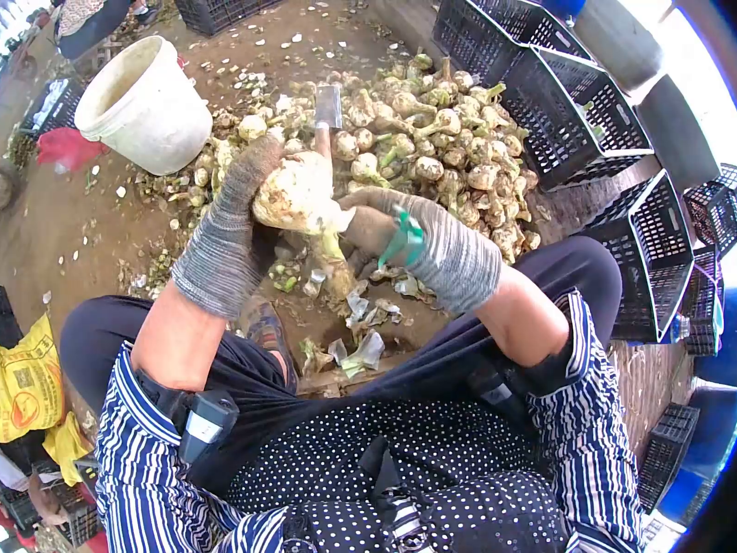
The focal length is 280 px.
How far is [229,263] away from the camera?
0.578 feet

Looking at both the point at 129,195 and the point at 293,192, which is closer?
the point at 293,192

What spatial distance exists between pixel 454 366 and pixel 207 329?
245 millimetres

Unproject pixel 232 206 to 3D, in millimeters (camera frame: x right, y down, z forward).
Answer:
(-83, -44, 157)

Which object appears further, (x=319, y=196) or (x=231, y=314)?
(x=231, y=314)

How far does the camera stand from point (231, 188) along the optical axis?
0.493ft

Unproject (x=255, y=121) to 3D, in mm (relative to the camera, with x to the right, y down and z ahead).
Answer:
(-232, -335, 508)

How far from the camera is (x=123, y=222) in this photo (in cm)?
58.2

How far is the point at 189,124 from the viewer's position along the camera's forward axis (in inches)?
20.72

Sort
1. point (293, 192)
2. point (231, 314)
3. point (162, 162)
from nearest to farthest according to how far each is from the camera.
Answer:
1. point (293, 192)
2. point (231, 314)
3. point (162, 162)

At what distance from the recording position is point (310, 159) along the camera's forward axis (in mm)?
168

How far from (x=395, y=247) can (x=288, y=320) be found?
494 mm

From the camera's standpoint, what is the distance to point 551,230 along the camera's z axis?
0.583 m

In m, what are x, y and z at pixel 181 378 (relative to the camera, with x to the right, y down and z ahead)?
(-0.141, 0.080, 0.172)

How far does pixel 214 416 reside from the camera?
165 millimetres

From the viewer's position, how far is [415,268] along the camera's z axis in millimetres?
186

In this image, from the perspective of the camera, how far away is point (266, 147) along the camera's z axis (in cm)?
14.6

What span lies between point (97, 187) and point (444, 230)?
3.447 ft

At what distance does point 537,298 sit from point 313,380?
506mm

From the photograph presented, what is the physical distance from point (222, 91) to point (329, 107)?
1.546ft

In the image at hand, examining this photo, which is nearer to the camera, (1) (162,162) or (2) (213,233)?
(2) (213,233)

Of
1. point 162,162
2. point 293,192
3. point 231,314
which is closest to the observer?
point 293,192

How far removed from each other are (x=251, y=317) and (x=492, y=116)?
70.7cm
